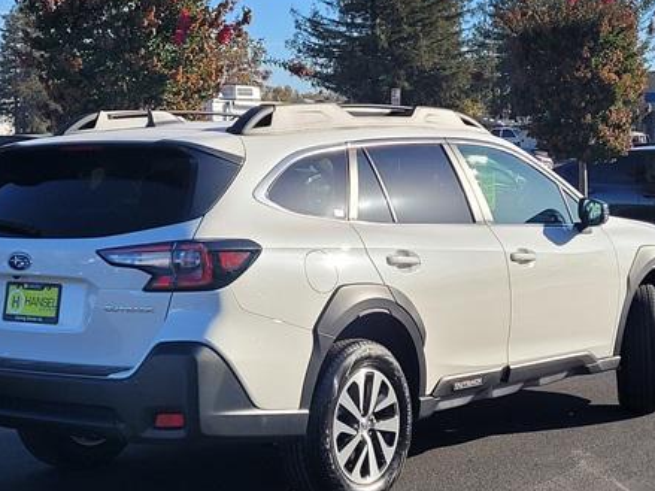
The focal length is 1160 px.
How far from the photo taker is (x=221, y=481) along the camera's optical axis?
19.6 ft

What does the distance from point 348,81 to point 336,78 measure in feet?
1.61

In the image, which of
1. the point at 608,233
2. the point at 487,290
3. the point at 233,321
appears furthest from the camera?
the point at 608,233

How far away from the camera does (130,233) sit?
483 centimetres

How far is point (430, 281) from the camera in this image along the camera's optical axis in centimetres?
568

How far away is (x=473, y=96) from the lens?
50210 mm

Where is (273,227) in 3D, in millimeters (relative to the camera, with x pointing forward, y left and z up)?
(5033, 233, 77)

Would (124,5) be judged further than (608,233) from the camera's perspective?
Yes

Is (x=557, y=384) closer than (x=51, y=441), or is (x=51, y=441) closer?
(x=51, y=441)

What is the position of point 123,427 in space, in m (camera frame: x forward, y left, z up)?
(4.68, 0.83, -0.74)

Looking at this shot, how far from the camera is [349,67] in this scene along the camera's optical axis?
45772 mm

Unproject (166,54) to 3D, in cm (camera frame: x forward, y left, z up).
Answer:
(1331, 184, 218)

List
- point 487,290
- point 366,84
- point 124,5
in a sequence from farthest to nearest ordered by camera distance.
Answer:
1. point 366,84
2. point 124,5
3. point 487,290

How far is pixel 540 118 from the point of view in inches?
721

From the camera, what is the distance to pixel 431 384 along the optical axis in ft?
18.9

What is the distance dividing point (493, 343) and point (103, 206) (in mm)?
2228

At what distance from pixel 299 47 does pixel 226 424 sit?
42.9 meters

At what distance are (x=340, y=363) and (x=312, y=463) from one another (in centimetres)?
46

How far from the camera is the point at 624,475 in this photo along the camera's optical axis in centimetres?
599

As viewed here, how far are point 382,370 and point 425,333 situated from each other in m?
0.37

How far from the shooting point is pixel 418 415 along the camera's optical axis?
18.8 ft

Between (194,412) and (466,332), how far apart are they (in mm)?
1768

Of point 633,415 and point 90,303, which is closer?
point 90,303
